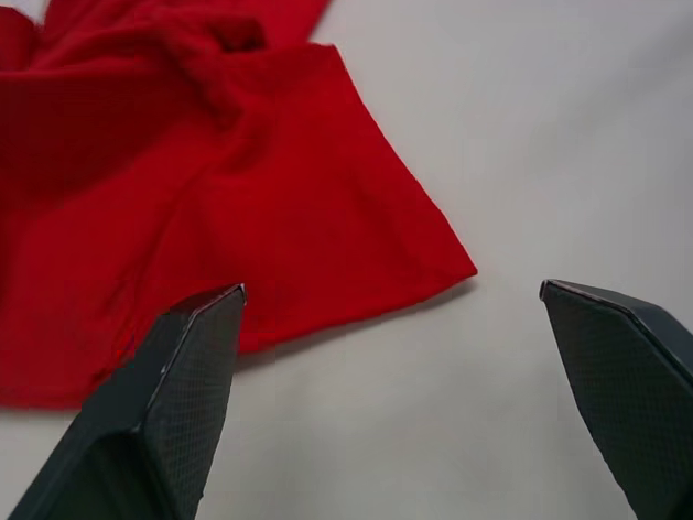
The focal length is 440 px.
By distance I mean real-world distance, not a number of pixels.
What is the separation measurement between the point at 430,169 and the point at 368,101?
47 millimetres

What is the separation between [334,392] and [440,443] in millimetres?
32

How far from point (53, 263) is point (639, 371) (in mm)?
173

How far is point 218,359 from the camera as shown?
8.1 centimetres

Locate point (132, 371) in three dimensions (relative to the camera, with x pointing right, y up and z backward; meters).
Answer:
(-0.031, -0.016, -0.062)

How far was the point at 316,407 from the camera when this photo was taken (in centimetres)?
12.5

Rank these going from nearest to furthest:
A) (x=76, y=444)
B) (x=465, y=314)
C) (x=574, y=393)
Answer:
1. (x=76, y=444)
2. (x=574, y=393)
3. (x=465, y=314)

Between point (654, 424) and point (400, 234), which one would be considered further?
point (400, 234)

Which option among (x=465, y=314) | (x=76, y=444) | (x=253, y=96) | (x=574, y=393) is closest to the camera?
(x=76, y=444)

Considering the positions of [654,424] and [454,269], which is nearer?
[654,424]

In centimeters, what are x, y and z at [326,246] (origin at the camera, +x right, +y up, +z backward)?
(-0.7, 0.5, -14.7)

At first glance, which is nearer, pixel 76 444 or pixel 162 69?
pixel 76 444

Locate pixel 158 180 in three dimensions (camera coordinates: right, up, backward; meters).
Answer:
(-0.074, 0.031, -0.169)

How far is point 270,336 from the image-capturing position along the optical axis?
0.439ft

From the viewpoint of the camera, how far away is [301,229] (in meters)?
0.150

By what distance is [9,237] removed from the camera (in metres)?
0.174

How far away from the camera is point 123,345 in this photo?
132mm

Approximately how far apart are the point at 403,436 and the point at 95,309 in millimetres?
101

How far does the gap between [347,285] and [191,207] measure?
0.063m

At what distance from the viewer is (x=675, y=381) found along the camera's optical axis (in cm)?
6.0

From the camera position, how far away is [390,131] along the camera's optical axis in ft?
0.566

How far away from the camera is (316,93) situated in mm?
185

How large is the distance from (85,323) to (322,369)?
0.075 m
